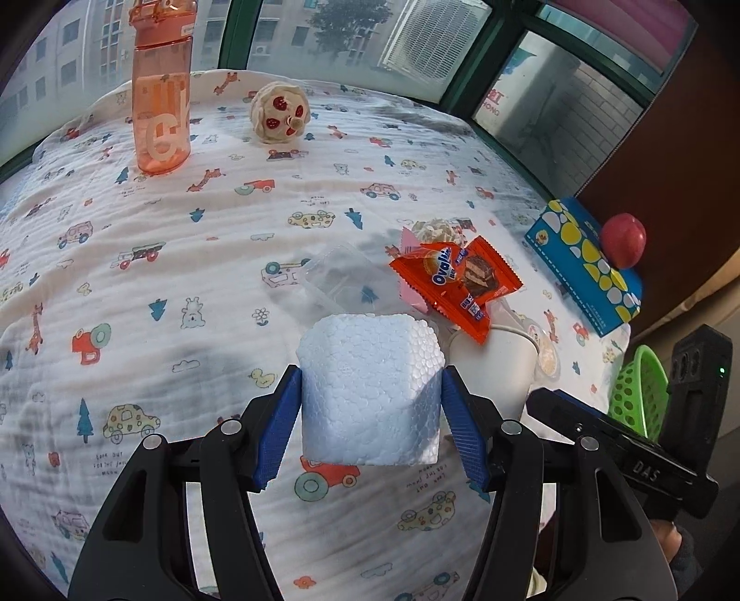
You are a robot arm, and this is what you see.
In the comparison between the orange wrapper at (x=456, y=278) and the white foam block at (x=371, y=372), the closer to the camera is the white foam block.
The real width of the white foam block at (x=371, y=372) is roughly 5.7 cm.
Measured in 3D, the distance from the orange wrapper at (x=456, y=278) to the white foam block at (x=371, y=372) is 11.2 cm.
